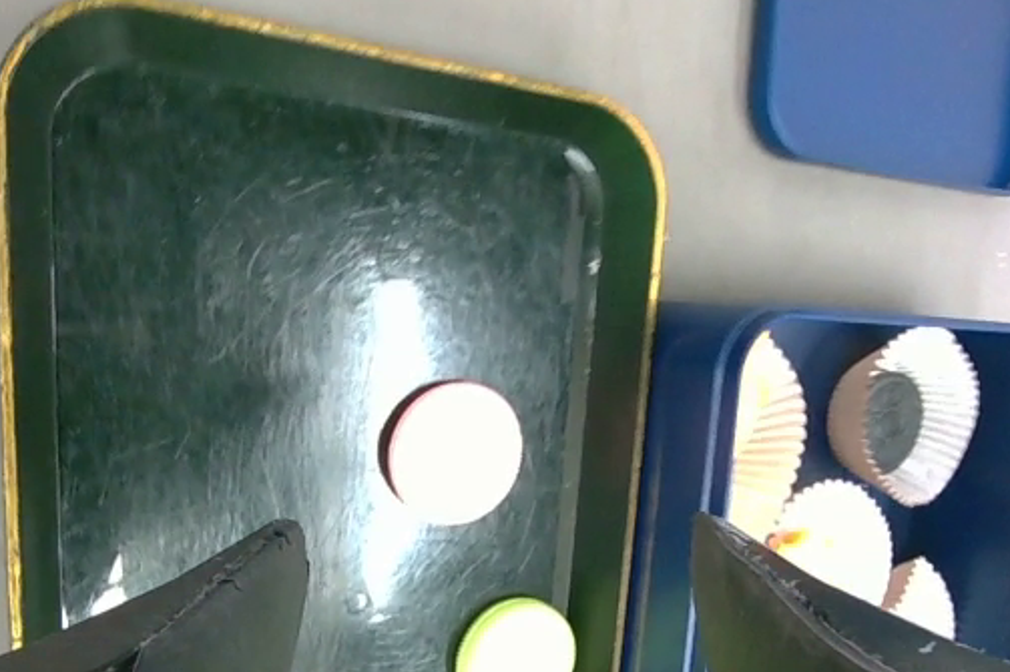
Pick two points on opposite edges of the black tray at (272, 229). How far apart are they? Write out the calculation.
Physical size ≈ 18.1 cm
Edge pixels: (5, 433), (633, 498)
Size in pixels = √((633 − 5)² + (498 − 433)²) = 631 px
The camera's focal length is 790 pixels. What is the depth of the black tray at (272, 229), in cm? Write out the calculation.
Distance from the camera = focal length × physical size / size in pixels = 790 × 18.1 / 631 = 22.7 cm
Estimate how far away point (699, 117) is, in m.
0.276
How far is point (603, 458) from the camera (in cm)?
26.8
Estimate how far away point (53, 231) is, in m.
0.189
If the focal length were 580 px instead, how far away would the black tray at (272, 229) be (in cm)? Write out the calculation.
Distance from the camera = focal length × physical size / size in pixels = 580 × 18.1 / 631 = 16.6 cm
